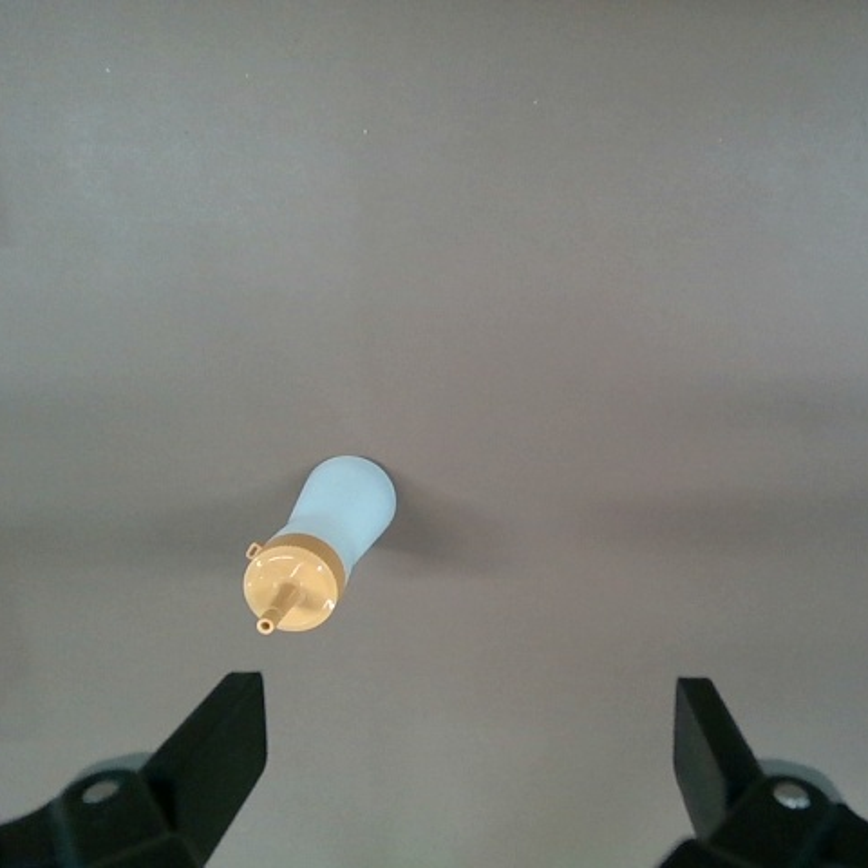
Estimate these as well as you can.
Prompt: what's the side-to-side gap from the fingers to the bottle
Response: Probably 11.0 cm left.

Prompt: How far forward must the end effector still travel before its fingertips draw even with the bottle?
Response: 21.8 cm ahead.

